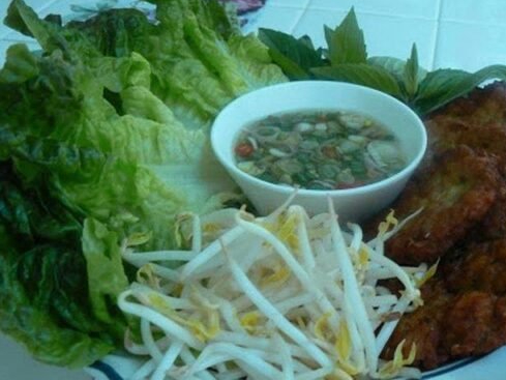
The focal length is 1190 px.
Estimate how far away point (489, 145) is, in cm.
53.2
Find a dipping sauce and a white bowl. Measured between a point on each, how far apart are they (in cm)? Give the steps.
Dipping sauce: at (319, 150), depth ≈ 56.6 cm
White bowl: at (321, 101), depth ≈ 59.5 cm
Gap in the image plane ≈ 2.5 cm
Depth gap = 59.5 − 56.6 = 2.9 cm
Straight-line distance = √(gap in the image plane² + depth gap²) = √(2.5² + 2.9²) = 3.8 cm
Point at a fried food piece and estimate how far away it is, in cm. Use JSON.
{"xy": [471, 303], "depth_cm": 47.1}
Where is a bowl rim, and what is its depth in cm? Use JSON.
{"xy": [318, 192], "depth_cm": 51.7}
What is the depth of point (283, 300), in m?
0.487
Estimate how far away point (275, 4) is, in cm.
85.1
